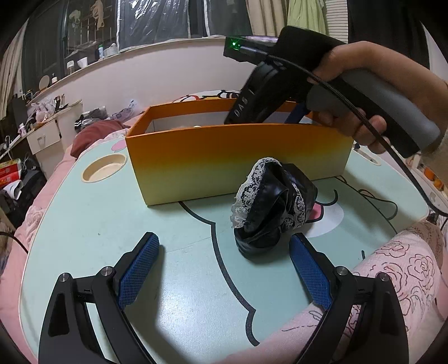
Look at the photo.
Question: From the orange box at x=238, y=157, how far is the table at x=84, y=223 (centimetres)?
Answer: 16.1 cm

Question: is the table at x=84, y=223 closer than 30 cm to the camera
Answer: yes

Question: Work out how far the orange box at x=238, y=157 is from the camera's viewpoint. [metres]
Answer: 0.138 m

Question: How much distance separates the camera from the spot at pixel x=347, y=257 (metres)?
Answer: 0.101 m

